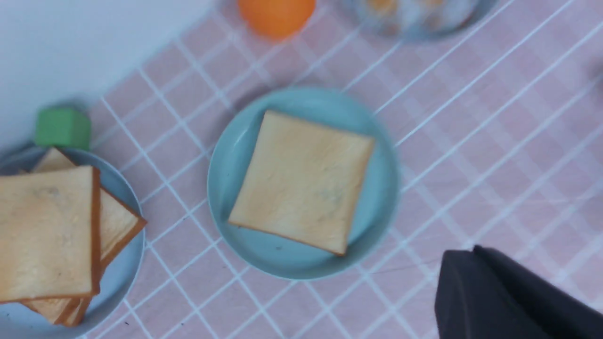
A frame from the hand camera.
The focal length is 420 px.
Operator: Taking depth into account, what's the distance between the spot at <148, 137> and the spot at <272, 40>?
[a] 171 millimeters
[b] 310 millimeters
[c] 562 millimeters
[d] 94 millimeters
Robot: a
Operator: Taking depth into account, what's the distance between the spot at <498, 273> and the spot at <505, 76>?
[a] 1639 millimeters
[b] 820 millimeters
[c] 410 millimeters
Robot: c
Operator: Taking depth into account, what's the distance between the spot at <108, 28> and the spot at <492, 137>?
[a] 717 millimeters
[b] 389 millimeters
Robot: b
Operator: What's the distance from my viewpoint to the spot at <272, 40>?
[a] 907 millimeters
[b] 1754 millimeters
[c] 3393 millimeters
[d] 469 millimeters
Robot: d
Operator: Of the spot at <108, 28> and the spot at <498, 273>, which sits deeper in the scene?
[a] the spot at <108, 28>
[b] the spot at <498, 273>
Robot: a
Operator: How far is the spot at <505, 76> from me, looking through this camera?
[a] 454 millimeters
[b] 722 millimeters
Robot: a
Operator: Find the depth of the spot at <148, 137>.
[a] 457 millimeters
[b] 270 millimeters
Robot: a
